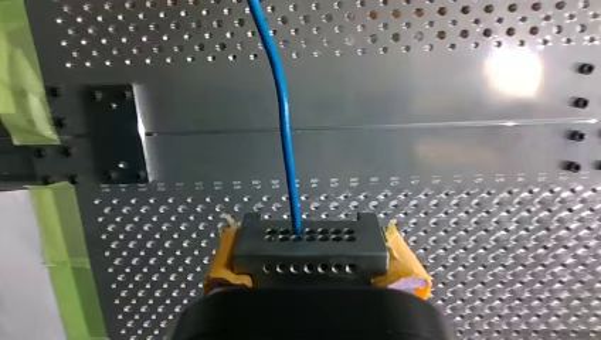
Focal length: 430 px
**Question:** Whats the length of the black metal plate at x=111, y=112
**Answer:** Roughly 0.099m.

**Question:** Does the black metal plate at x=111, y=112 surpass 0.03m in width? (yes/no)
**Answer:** yes

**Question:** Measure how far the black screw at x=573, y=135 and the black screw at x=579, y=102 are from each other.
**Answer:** Straight line: 0.030m.

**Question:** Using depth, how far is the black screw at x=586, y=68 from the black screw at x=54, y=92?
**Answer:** Roughly 0.495m in a straight line.

